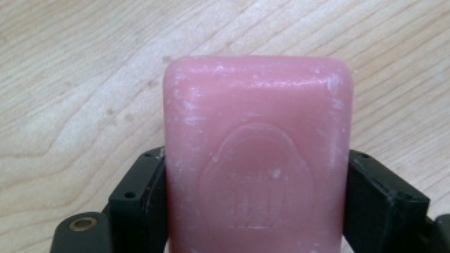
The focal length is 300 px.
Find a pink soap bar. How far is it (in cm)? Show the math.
Position in the image: (257, 109)
Opposite edges: (168, 184), (345, 184)
Apparent span = 345 − 168 = 177 px
Physical span ≈ 4.5 cm
Distance = focal length × physical span / apparent span = 300 × 4.5 / 177 = 7.6 cm
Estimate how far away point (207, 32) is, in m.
0.125
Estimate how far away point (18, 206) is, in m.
0.137
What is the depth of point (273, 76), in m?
0.071
